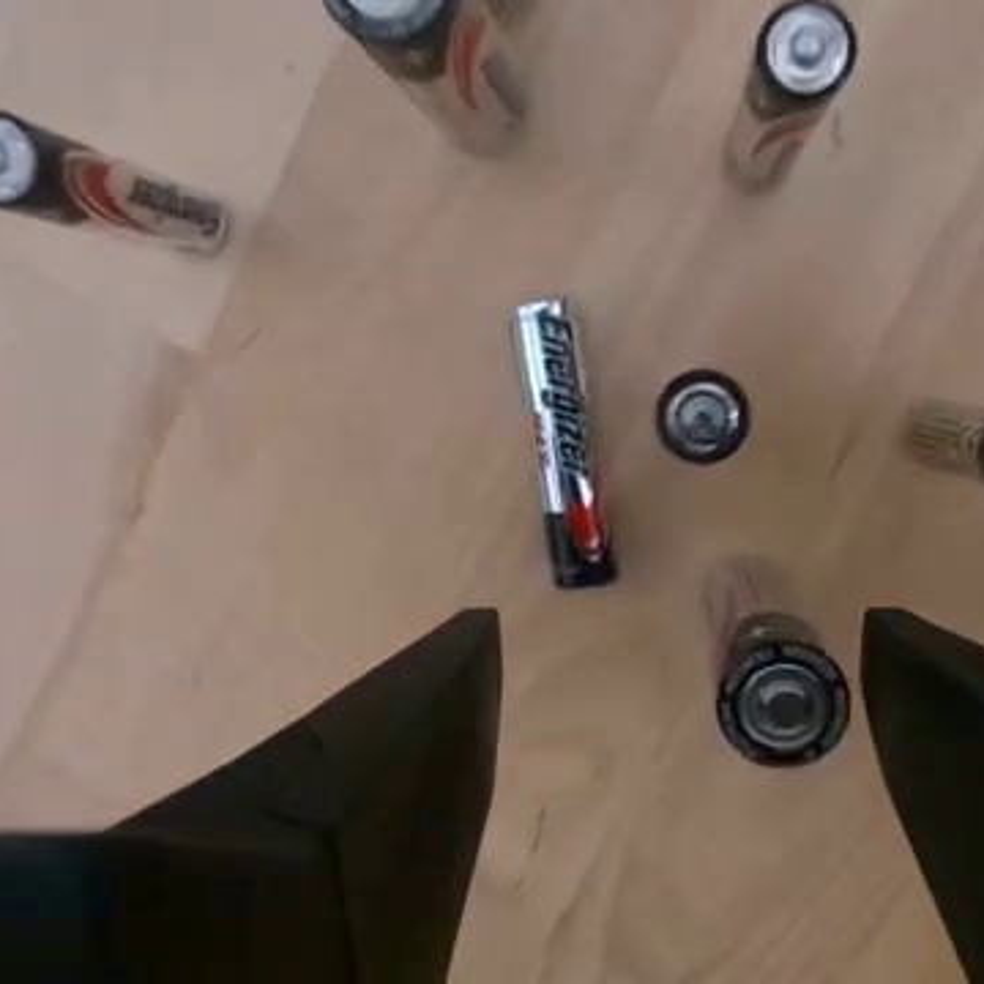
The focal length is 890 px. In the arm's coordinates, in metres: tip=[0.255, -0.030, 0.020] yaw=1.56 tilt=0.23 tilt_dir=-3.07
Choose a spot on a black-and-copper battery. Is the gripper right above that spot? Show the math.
Black-and-copper battery: at (25, 168)
Where the gripper would land: (695, 655)
Offset right in the picture ≈ -0.073 m
Offset up in the picture ≈ 0.056 m
Picture right, in the arm's axes = (cos(yaw), sin(yaw)) = (cos(1.56), sin(1.56)) = (0.011, 1.000)
Picture up, in the arm's axes = (-sin(yaw), cos(yaw)) = (-1.000, 0.011)
Move = offset right × picture right + offset up × picture up = -0.073 × (0.011, 1.000) + 0.056 × (-1.000, 0.011) = (-0.057, -0.072) m
Goal = tip + move = (0.255, -0.030) + (-0.057, -0.072) = (0.198, -0.102) m
Distance to move = √((-0.057)² + (-0.072)²) = 0.092 m
Lined up (within 0.02 m)? 0.092 ≥ 0.02, so no
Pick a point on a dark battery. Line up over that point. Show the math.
Dark battery: at (548, 340)
Where the gripper would land: (695, 655)
Offset right in the picture ≈ -0.020 m
Offset up in the picture ≈ 0.040 m
Picture right, in the arm's axes = (cos(yaw), sin(yaw)) = (cos(1.56), sin(1.56)) = (0.011, 1.000)
Picture up, in the arm's axes = (-sin(yaw), cos(yaw)) = (-1.000, 0.011)
Move = offset right × picture right + offset up × picture up = -0.020 × (0.011, 1.000) + 0.040 × (-1.000, 0.011) = (-0.040, -0.020) m
Goal = tip + move = (0.255, -0.030) + (-0.040, -0.020) = (0.215, -0.050) m
Distance to move = √((-0.040)² + (-0.020)²) = 0.045 m
Lined up before moving (within 0.02 m)? 0.045 ≥ 0.02, so no
